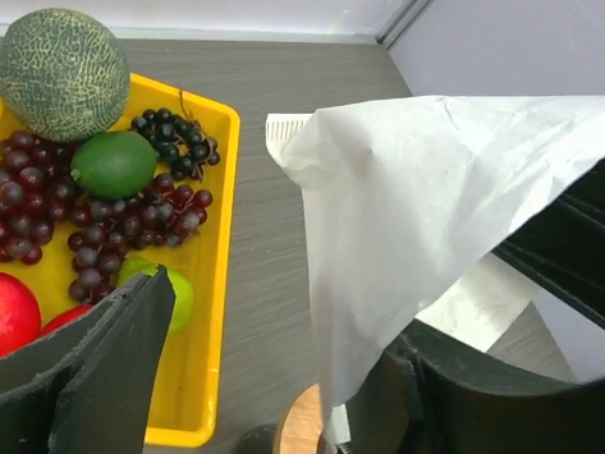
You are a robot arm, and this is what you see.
Operator: Distance of pixel x=604, y=210 relative to the yellow tray at pixel x=221, y=239 (inches)?
Robot: around 15.3 in
Operator: From where the camera stands, is pixel x=604, y=210 or pixel x=170, y=344 closer?
Robot: pixel x=604, y=210
Operator: does the yellow tray at pixel x=221, y=239 sit further than 8.1 in away from the lens
Reply YES or NO.
Robot: YES
Operator: How far does the camera sit from pixel x=569, y=333 (inches)?
Robot: around 30.4 in
